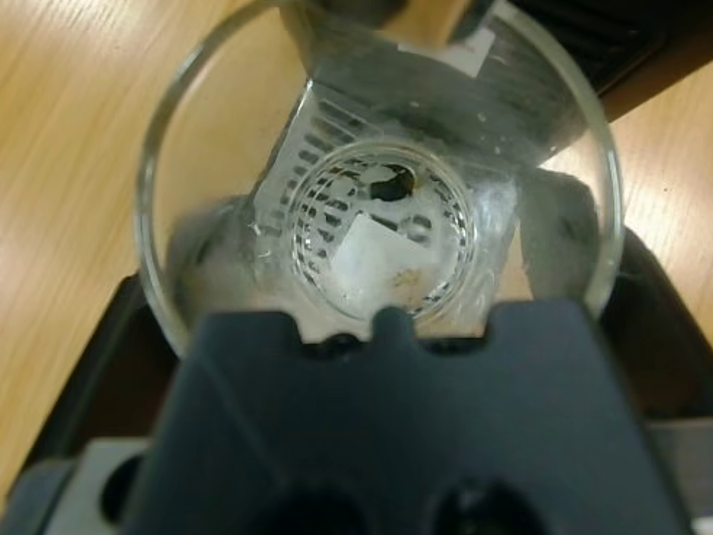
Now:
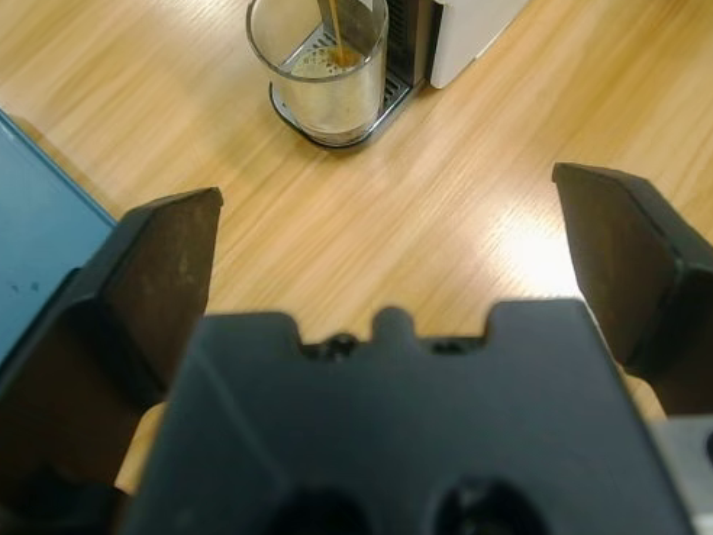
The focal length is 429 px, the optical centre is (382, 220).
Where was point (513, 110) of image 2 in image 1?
[691, 142]
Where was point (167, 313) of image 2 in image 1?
on the gripper
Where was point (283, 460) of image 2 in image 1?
on the gripper
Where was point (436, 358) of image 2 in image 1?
on the gripper
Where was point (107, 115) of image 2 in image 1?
out of view
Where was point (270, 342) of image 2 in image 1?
on the gripper
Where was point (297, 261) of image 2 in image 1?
out of view
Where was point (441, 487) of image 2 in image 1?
on the gripper
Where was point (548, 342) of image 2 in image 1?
on the gripper
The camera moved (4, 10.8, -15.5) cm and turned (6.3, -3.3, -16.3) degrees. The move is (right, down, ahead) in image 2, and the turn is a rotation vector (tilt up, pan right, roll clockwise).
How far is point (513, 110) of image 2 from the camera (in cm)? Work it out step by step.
Match in image 1: (691, 142)
Lens distortion: small
Corrected for the turn = (691, 142) rotated by (-6.3, 3.3, 16.3) degrees = (732, 284)
Shift in x = 732 - 513 = 219 px
Pixels from centre = 732 - 382 = 350 px
Depth = (focal length · move right - pixels from centre · move ahead) / shift = (429 · 4 - 350 · (-15.5)) / 219 = (1716 - (-5425)) / 219 = 7141 / 219 = 32.6 cm
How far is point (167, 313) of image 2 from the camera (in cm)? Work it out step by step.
Match in image 1: it moves with the camera, so can't triangulate
Depth by eye ≈ 9.3 cm
